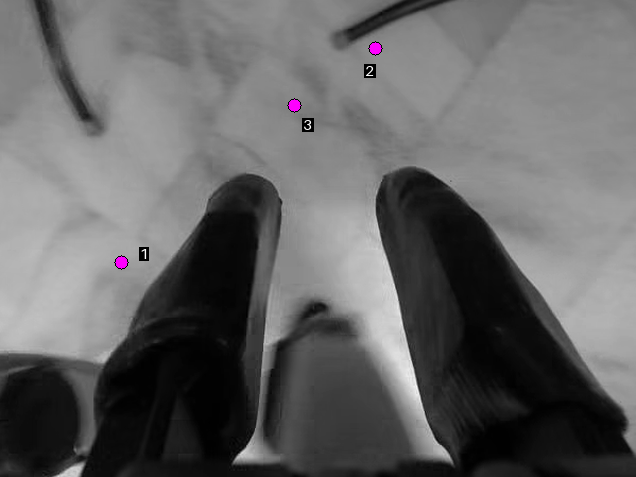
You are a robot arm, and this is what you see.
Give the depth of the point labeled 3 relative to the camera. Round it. 65 centimetres.
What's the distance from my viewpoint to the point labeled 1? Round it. 67 centimetres.
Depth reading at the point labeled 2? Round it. 65 centimetres.
